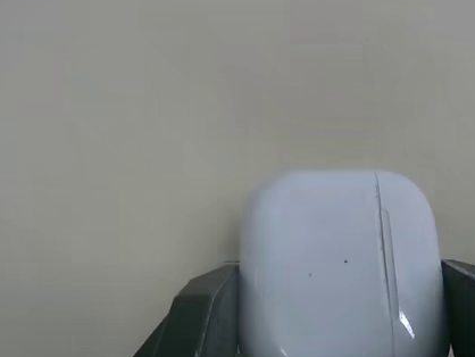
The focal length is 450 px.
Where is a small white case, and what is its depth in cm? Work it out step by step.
Pixel: (340, 284)
Edges: (240, 286), (442, 286)
Size in the image = 442 − 240 = 202 px
Actual size ≈ 4.1 cm
Depth = focal length × actual size ÷ size in the image = 450 × 4.1 ÷ 202 = 9.1 cm
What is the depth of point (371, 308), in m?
0.09
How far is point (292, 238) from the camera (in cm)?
9.3
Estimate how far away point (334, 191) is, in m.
0.10
